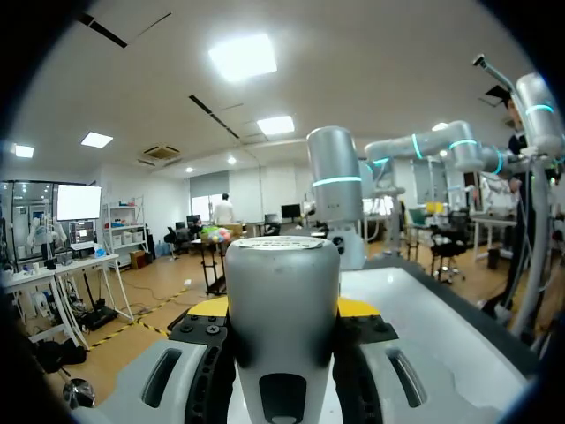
1. The spot at pixel x=288, y=209 or the spot at pixel x=283, y=77: which one is farther away from the camera? Format: JSON
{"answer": "spot at pixel x=288, y=209"}
2. Give the depth of the spot at pixel x=421, y=255 relative to the camera. (in centimetres) Format: JSON
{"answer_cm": 278}
3. Which object lies further away from the lens, the spot at pixel x=231, y=239 or the spot at pixel x=345, y=197? Format: JSON
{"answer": "spot at pixel x=231, y=239"}
4. At what distance from the camera does the spot at pixel x=274, y=177 appear, in centimetres? Format: JSON
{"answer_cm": 492}
5. Say the depth of the spot at pixel x=187, y=104. (in centimetres) Format: JSON
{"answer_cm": 196}
